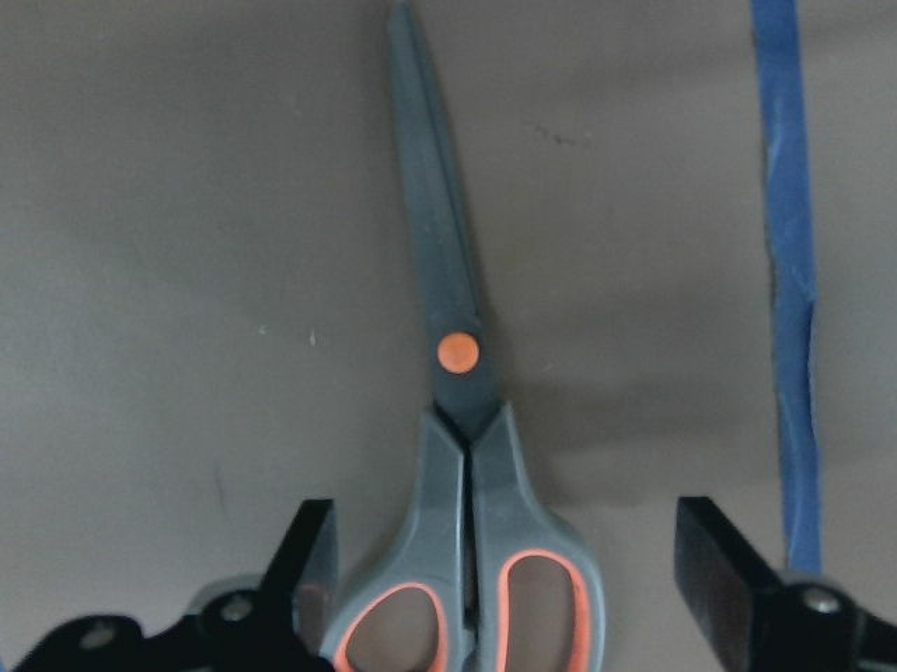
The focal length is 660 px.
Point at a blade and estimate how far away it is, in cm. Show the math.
Location: (466, 398)
Edge pixels: (411, 225), (462, 216)
Size in pixels = √((462 - 411)² + (225 - 216)²) = 52 px
Physical size ≈ 1.3 cm
Distance = focal length × physical size / size in pixels = 660 × 1.3 / 52 = 16.5 cm
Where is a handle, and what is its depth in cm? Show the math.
Location: (515, 528)
Edge pixels: (475, 540), (579, 537)
Size in pixels = √((579 - 475)² + (540 - 537)²) = 104 px
Physical size ≈ 2.9 cm
Distance = focal length × physical size / size in pixels = 660 × 2.9 / 104 = 18.4 cm
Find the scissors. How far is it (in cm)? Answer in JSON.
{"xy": [471, 483], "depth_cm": 17.3}
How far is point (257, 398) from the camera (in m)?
0.179
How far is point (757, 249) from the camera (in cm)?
16.5
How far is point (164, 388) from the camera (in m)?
0.179
